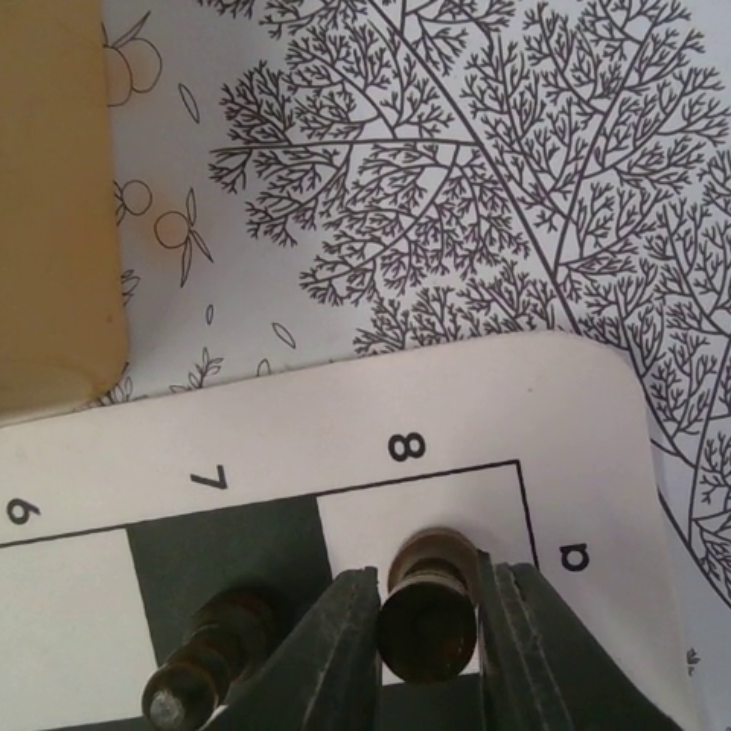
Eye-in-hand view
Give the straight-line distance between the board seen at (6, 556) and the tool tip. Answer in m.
0.088m.
